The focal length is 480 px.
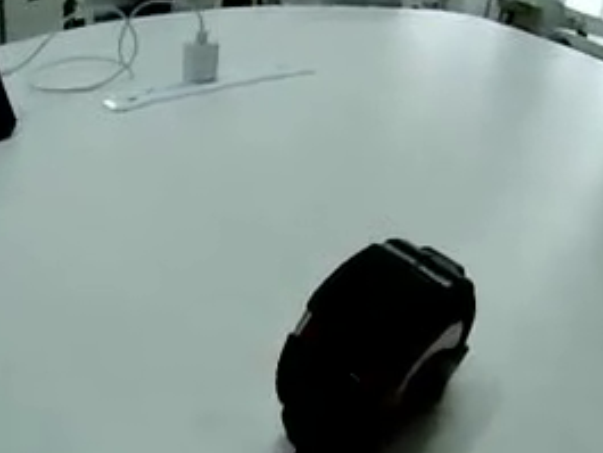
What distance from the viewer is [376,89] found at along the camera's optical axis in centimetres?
64.8

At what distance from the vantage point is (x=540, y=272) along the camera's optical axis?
0.318 metres

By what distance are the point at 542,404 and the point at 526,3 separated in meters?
5.075

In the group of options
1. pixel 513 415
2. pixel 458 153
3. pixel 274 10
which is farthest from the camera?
pixel 274 10

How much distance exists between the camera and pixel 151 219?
0.334 m

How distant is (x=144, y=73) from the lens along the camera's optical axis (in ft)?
2.076

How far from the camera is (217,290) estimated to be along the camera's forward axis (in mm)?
278

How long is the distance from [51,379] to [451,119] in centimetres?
52.5

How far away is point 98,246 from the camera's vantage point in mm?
303

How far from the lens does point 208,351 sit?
23.8 centimetres

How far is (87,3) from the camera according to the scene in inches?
121.73

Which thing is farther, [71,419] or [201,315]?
[201,315]

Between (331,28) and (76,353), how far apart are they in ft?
3.205

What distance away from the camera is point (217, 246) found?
31.4 cm

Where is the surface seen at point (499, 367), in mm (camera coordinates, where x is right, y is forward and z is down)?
(107, 240, 76)

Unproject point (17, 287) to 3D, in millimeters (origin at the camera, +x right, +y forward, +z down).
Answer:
(-177, 263, 35)

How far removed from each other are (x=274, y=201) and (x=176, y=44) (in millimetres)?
574

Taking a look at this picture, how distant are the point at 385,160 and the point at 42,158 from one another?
32.4 cm

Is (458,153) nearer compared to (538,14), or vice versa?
(458,153)

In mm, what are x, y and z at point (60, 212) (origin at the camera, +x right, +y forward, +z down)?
(-182, 333, -12)

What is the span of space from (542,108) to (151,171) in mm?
621

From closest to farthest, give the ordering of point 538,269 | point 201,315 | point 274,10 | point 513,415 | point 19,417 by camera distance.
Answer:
1. point 19,417
2. point 513,415
3. point 201,315
4. point 538,269
5. point 274,10

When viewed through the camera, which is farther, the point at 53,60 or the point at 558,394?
the point at 53,60
